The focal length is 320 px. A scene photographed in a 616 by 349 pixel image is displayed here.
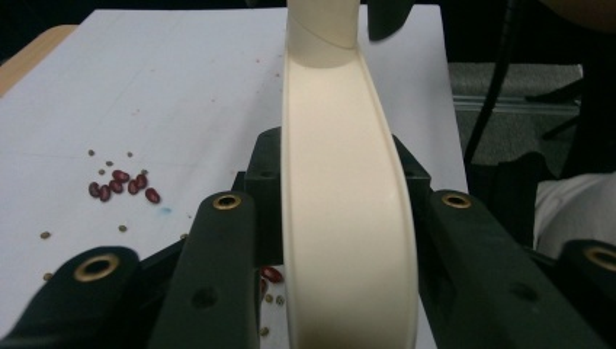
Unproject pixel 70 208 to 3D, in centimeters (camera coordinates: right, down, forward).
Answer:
(-19.5, 2.8, 25.7)

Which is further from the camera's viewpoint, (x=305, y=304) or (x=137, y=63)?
(x=137, y=63)

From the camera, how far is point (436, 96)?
29.9 centimetres

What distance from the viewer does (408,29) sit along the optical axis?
375mm

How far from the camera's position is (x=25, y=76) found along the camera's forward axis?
15.25 inches

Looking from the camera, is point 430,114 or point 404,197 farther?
point 430,114

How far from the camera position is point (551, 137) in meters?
1.124

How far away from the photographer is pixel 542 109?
3.952 feet

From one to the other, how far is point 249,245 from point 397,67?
31.6 cm

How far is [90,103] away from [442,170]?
363mm

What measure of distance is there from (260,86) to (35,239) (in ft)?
0.765

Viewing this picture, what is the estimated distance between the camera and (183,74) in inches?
14.13

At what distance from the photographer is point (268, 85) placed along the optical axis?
1.095ft

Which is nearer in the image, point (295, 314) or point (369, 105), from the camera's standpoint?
point (295, 314)

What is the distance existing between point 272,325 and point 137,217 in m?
0.138

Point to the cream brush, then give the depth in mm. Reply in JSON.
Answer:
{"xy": [349, 218], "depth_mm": 69}

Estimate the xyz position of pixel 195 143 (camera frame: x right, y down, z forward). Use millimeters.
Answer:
(-104, -29, 290)

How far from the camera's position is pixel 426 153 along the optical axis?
0.258 metres
